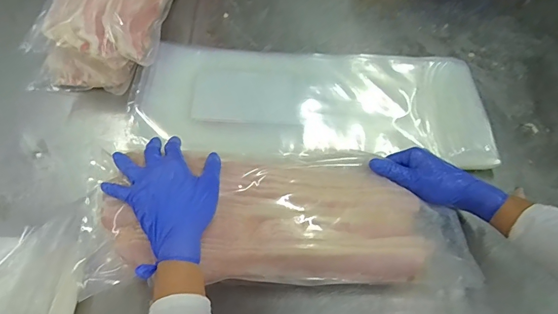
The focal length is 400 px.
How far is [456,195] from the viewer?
0.478 meters

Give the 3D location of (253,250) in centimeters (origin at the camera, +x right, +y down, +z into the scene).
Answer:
(-2.8, 10.1, 41.9)

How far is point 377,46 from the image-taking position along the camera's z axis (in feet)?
2.231

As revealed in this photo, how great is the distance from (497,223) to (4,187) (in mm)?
657

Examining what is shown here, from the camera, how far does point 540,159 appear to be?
0.582 meters

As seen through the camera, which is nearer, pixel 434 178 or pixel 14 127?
pixel 434 178

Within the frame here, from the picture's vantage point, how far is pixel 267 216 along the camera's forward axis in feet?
1.433

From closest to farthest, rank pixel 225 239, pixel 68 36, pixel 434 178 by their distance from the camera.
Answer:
pixel 225 239, pixel 434 178, pixel 68 36

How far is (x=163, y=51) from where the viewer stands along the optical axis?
2.125 feet

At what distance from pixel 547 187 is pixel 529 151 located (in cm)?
5.6

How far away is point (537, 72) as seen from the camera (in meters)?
0.665

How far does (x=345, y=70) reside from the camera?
25.25 inches

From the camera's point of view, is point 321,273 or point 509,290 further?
point 509,290

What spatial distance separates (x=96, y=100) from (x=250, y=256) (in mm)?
391

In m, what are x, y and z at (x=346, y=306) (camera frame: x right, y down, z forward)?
(0.080, 0.181, 0.478)

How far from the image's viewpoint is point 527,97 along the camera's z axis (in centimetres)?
64.1

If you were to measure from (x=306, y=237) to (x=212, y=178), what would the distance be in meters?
0.121

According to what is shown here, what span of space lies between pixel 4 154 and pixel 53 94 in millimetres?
127

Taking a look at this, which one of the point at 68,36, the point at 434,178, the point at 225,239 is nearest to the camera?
the point at 225,239

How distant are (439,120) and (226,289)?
1.233ft

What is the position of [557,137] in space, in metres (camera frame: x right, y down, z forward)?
(0.400, -0.026, 0.612)

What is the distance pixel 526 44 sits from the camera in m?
0.682

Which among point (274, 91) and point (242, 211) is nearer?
point (242, 211)
